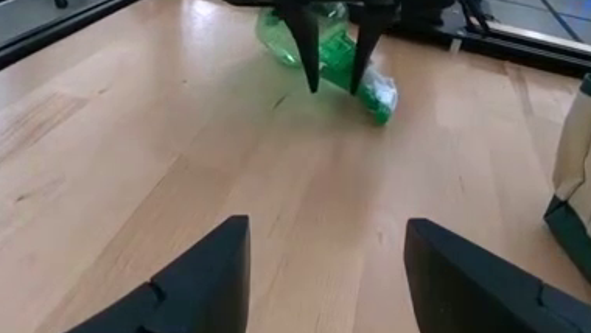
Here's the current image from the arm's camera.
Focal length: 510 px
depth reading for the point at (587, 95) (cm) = 32.5
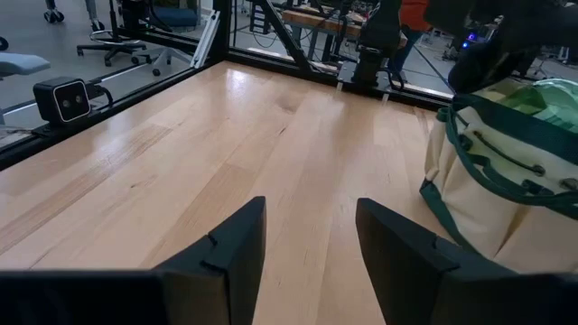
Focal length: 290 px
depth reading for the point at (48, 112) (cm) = 33.8
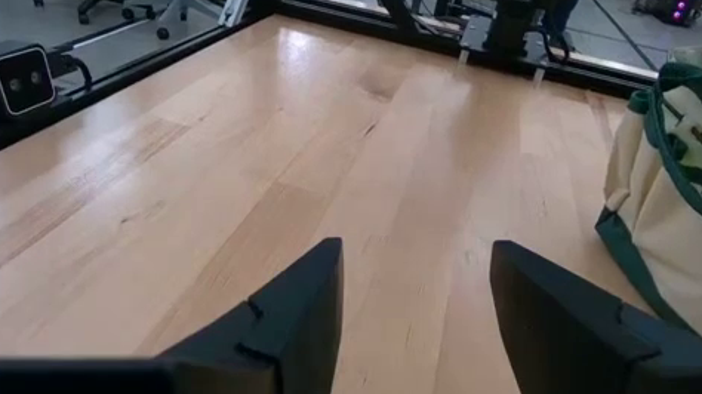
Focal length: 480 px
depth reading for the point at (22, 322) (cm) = 24.0
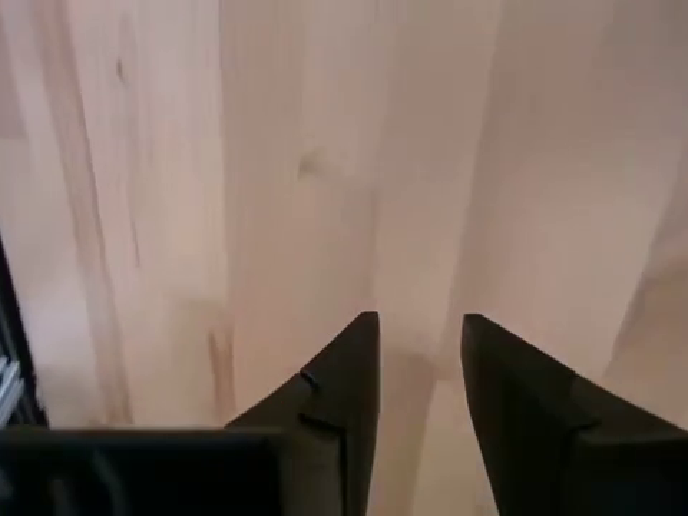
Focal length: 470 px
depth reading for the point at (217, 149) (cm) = 27.2
